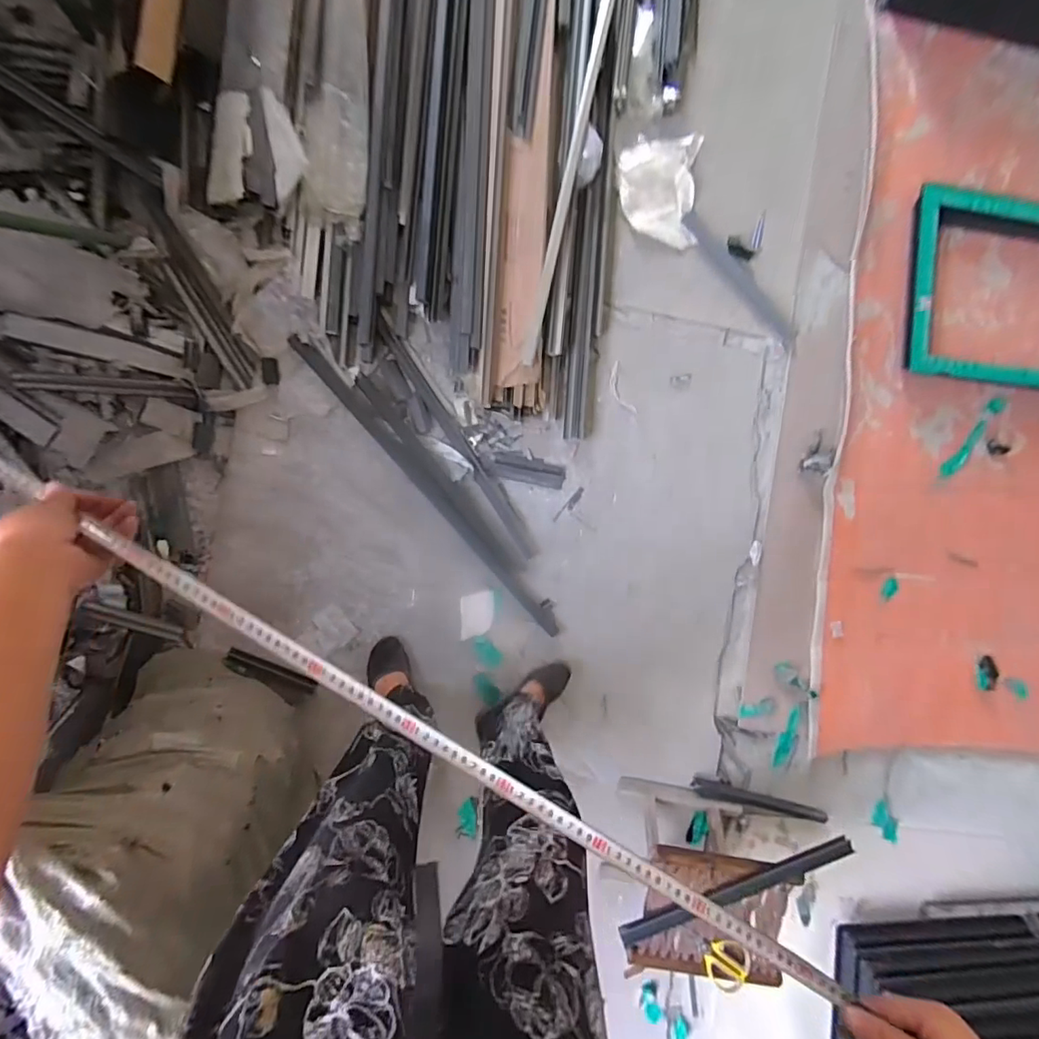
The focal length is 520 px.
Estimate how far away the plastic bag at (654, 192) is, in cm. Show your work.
Edge pixels: (676, 137), (676, 250)
Real size ~ 27.8 cm
Apparent size = 250 - 137 = 113 px
Depth = focal length * real size / apparent size = 520 * 27.8 / 113 = 127.9 cm
